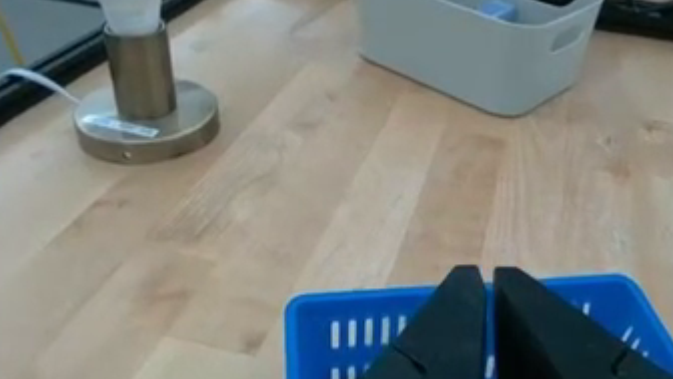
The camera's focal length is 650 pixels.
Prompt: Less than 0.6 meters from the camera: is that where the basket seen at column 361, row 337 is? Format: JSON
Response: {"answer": true}

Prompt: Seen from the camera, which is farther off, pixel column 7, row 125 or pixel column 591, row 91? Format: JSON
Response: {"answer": "pixel column 591, row 91"}

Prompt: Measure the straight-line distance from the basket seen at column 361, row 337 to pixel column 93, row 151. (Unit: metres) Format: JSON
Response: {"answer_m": 0.271}

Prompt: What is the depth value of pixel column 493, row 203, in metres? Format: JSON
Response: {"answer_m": 0.425}

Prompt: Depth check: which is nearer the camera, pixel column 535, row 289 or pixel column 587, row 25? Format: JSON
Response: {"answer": "pixel column 535, row 289"}

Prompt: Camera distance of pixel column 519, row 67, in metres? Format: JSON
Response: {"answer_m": 0.496}

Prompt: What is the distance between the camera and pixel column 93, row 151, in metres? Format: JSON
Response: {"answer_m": 0.460}

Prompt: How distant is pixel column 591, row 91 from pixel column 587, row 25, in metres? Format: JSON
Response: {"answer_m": 0.064}

